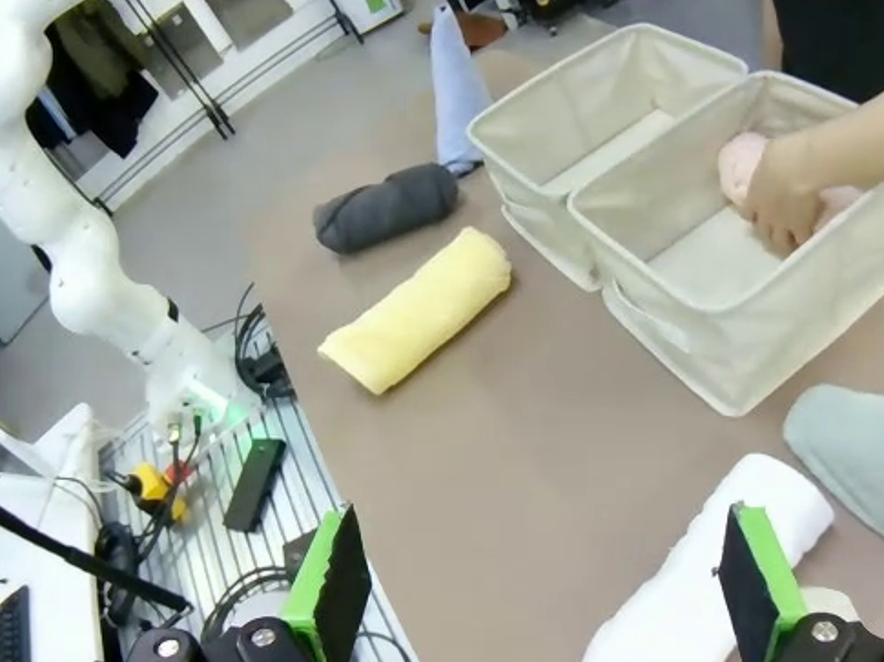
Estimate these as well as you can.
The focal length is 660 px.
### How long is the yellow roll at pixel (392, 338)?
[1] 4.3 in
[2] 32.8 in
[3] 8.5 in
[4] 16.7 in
[3]

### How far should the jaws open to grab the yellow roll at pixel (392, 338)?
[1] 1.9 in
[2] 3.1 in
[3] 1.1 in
[2]

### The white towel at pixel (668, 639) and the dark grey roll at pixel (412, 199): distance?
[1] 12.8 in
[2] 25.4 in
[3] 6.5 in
[2]

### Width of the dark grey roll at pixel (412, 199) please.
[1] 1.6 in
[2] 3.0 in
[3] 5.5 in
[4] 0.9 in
[2]

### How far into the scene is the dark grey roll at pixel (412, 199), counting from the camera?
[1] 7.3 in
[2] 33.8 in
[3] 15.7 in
[2]

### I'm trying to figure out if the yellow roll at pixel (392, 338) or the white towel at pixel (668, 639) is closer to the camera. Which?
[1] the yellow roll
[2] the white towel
[2]

